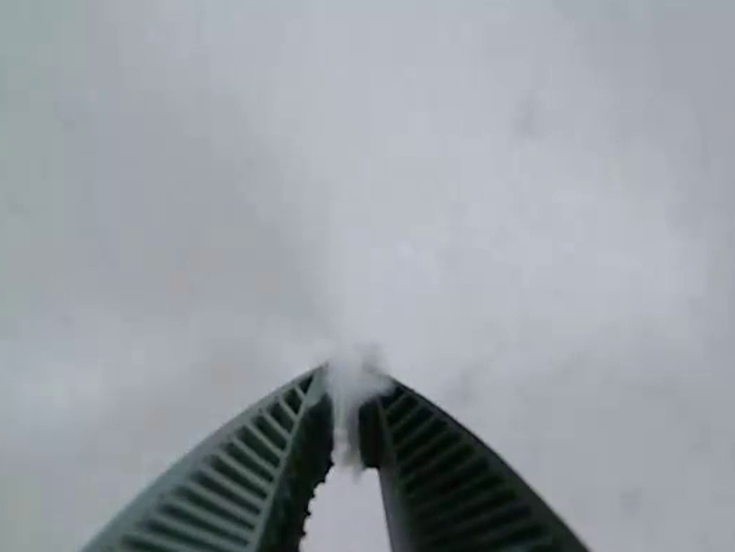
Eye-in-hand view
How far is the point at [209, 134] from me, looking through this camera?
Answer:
0.125 metres
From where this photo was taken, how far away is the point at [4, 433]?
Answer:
0.134 metres
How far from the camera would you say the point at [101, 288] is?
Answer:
0.130 metres
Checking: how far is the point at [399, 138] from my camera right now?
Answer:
0.127 metres
